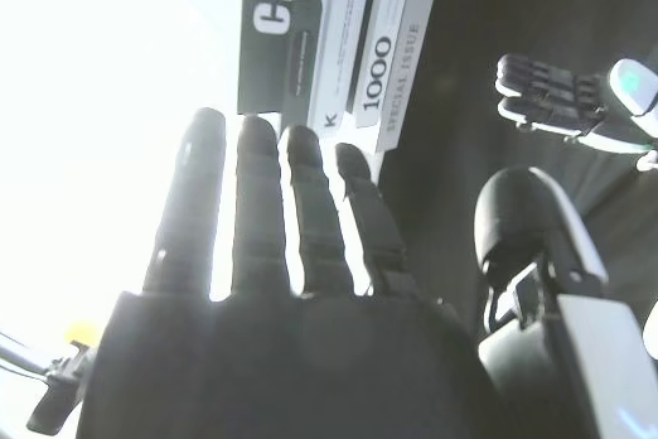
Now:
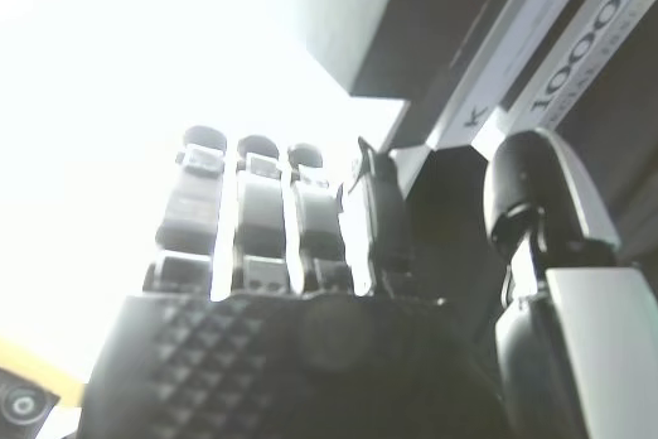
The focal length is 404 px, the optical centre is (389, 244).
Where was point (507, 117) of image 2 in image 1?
[355, 118]
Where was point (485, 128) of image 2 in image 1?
[343, 126]
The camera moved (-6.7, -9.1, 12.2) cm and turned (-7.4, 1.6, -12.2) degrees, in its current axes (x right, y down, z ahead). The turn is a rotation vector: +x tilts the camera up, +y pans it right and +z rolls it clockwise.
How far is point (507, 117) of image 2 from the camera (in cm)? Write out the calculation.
In image 1: (355, 118)
Lens distortion: small
Without the rotation = (355, 118) rotated by (7.4, -1.6, 12.2) degrees = (376, 52)
Disparity in x = 376 - 507 = -131 px
Pixels from centre = 376 - 389 = -13 px
Depth = (focal length × move right - pixels from centre × move ahead) / disparity = (404 × (-6.7) - (-13) × 12.2) / (-131) = (-2706.8 - (-158.6)) / (-131) = -2548.2 / (-131) = 19.5 cm
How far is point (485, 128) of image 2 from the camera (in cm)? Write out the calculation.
In image 1: (343, 126)
Lens distortion: small
Without the rotation = (343, 126) rotated by (7.4, -1.6, 12.2) degrees = (362, 58)
Disparity in x = 362 - 485 = -123 px
Pixels from centre = 362 - 389 = -27 px
Depth = (focal length × move right - pixels from centre × move ahead) / disparity = (404 × (-6.7) - (-27) × 12.2) / (-123) = (-2706.8 - (-329.4)) / (-123) = -2377.4 / (-123) = 19.3 cm
